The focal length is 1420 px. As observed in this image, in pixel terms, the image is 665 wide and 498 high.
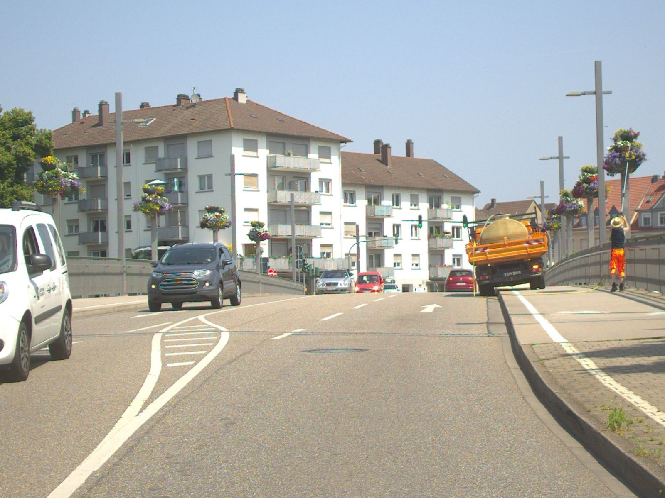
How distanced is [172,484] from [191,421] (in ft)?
8.26

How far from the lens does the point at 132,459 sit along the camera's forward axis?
9.05 meters

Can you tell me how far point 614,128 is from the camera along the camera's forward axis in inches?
1743

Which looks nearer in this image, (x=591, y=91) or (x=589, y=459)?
(x=589, y=459)

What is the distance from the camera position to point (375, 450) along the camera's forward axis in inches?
375

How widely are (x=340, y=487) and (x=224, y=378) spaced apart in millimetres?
5974

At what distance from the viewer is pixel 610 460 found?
924cm

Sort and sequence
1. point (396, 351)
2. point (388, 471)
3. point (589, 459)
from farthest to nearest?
point (396, 351) > point (589, 459) > point (388, 471)

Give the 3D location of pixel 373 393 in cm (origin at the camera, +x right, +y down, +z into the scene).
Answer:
(37, 130, 1285)

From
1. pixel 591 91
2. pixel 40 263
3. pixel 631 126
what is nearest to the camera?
pixel 40 263

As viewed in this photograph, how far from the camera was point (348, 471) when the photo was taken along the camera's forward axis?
343 inches

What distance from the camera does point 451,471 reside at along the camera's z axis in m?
8.81

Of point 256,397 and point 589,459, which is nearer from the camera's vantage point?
point 589,459

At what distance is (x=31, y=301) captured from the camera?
1432 cm

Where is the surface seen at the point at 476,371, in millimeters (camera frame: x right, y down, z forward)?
(1492, 1264, 14743)

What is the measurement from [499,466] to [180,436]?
2439 mm

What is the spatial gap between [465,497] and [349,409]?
3.75 meters

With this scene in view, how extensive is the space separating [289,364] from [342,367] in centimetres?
69

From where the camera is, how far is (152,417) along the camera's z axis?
36.0 ft

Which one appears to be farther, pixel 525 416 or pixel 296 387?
pixel 296 387

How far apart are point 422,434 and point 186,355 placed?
7030mm

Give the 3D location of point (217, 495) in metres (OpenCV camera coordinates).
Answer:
(-0.64, 1.37, 7.96)

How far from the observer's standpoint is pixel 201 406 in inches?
462
